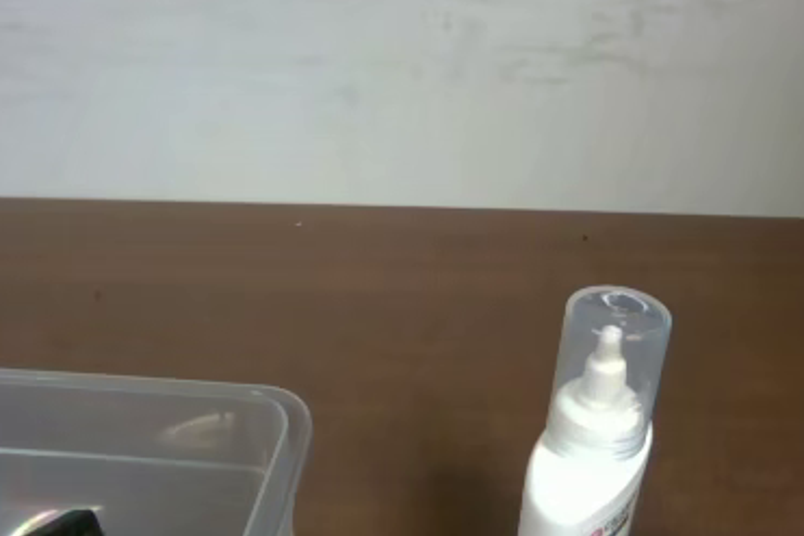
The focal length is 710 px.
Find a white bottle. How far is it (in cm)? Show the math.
Location: (590, 454)
Opposite edges: (526, 473), (634, 499)
Apparent span = √((634 − 526)² + (499 − 473)²) = 111 px
Physical span ≈ 3.4 cm
Distance = focal length × physical span ÷ apparent span = 710 × 3.4 ÷ 111 = 21.7 cm
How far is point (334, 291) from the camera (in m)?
0.495
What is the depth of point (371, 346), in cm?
43.6
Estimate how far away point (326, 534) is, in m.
0.308
